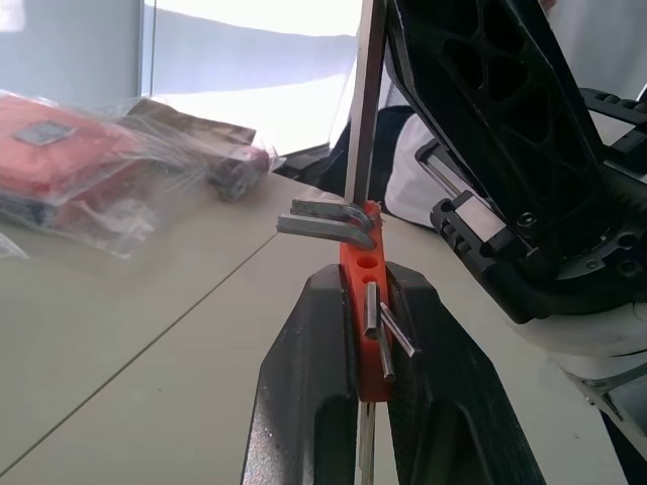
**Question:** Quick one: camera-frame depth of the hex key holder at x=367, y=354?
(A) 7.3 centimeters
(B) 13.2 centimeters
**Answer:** (A)

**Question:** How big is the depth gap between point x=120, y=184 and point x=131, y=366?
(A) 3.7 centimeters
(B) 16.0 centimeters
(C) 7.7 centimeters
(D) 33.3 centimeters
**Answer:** (B)

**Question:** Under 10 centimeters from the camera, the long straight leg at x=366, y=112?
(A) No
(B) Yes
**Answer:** (B)

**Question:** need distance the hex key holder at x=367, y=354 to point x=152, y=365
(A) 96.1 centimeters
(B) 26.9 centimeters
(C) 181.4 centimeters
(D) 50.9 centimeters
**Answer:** (B)

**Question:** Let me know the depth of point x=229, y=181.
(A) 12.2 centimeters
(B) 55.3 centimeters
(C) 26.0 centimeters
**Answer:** (B)

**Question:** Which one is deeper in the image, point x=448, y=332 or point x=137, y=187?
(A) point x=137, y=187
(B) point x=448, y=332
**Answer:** (A)

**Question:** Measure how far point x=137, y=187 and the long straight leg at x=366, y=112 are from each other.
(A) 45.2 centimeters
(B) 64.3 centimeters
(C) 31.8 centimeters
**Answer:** (A)

